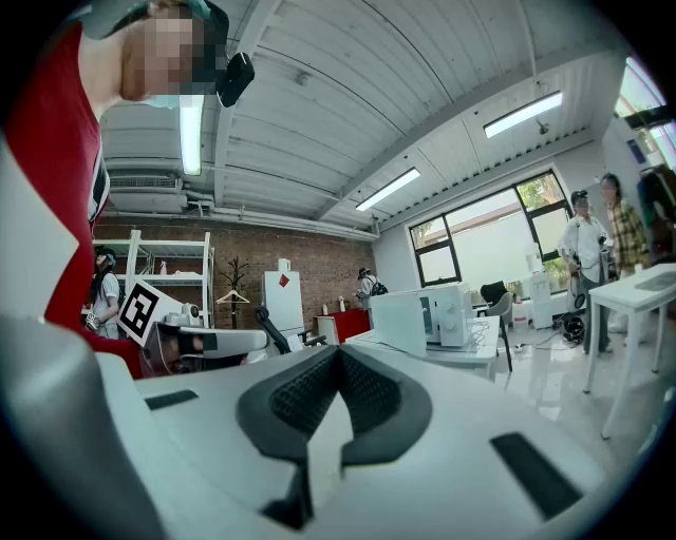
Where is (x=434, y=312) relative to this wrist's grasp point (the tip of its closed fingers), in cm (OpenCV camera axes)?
(41.0, 13.4, 49.2)

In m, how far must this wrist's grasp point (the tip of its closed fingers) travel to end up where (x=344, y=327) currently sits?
2.662

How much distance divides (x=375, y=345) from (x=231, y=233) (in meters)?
2.804

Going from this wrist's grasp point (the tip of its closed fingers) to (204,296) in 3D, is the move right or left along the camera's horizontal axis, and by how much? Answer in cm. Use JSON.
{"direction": "left", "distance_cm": 153.4}

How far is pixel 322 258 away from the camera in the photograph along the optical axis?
11.334 feet

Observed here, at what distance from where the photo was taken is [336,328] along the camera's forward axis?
250.1cm

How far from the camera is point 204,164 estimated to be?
149.7 centimetres

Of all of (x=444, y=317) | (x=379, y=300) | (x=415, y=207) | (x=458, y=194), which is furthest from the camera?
(x=415, y=207)

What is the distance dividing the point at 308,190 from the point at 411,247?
8.952 ft

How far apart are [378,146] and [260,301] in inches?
115.94

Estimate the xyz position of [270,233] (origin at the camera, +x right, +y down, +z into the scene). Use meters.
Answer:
(-1.283, -0.662, 2.862)

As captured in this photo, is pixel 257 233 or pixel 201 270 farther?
pixel 257 233

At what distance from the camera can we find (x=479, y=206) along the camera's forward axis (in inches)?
100.90

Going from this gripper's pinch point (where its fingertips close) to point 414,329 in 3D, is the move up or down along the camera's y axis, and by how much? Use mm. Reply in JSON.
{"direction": "down", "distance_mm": 179}

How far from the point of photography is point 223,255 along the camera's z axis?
7.476 ft

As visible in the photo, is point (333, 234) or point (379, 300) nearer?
point (379, 300)

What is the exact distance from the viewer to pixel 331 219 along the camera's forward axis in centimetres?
365.5

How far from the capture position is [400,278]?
3815 mm

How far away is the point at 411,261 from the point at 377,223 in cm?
136.9

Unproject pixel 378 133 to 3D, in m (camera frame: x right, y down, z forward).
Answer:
(0.492, -1.659, 1.582)

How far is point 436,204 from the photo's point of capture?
298.2 centimetres

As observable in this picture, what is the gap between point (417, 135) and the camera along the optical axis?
1.452m

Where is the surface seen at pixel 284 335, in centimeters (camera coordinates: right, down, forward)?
(-74.4, 93.7, 205.0)

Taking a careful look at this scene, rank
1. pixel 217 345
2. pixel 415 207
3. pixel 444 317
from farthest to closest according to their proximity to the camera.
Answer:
pixel 415 207
pixel 444 317
pixel 217 345

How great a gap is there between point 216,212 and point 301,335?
2340mm

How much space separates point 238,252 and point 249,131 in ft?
6.020

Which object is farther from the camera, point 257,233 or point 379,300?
point 257,233
